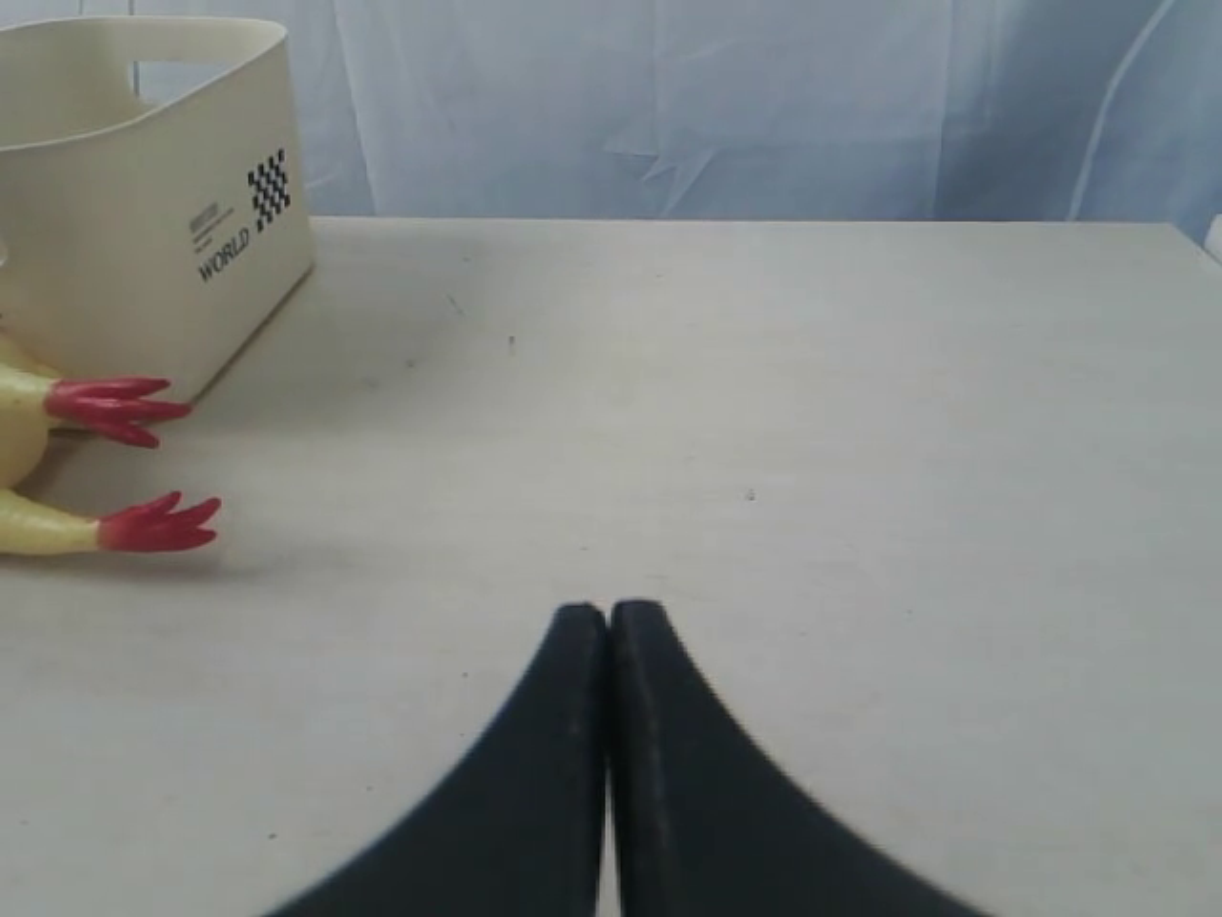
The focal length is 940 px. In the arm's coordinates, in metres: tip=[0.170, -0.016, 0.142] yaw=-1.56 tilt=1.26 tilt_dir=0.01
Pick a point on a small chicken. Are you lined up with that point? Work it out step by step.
Small chicken: pixel (41, 400)
Spot straight below the gripper: below the image
Error right in the image ≈ -0.207 m
Error up in the image ≈ 0.205 m
Image right, in the arm's axes = (cos(yaw), sin(yaw)) = (cos(-1.56), sin(-1.56)) = (0.011, -1.000)
Image up, in the arm's axes = (-sin(yaw), cos(yaw)) = (1.000, 0.011)
Move = error right * image right + error up * image up = -0.207 * (0.011, -1.000) + 0.205 * (1.000, 0.011) = (0.203, 0.209) m
Goal = tip + move = (0.170, -0.016) + (0.203, 0.209) = (0.373, 0.193) m
Distance to move = sqrt(0.203^2 + 0.209^2) = 0.291 m
Lined up (within 0.02 m)? 0.291 >= 0.02, so no
